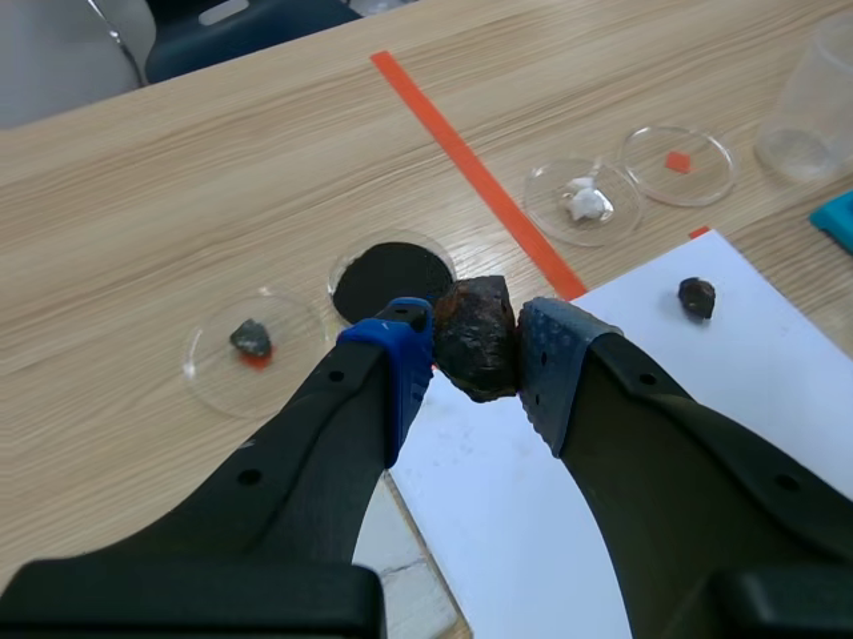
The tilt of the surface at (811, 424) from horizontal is 0 deg.
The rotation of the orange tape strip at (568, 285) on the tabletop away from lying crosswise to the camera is 62 deg.
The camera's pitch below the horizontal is 59 deg.
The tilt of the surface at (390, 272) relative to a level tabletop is 1 deg.
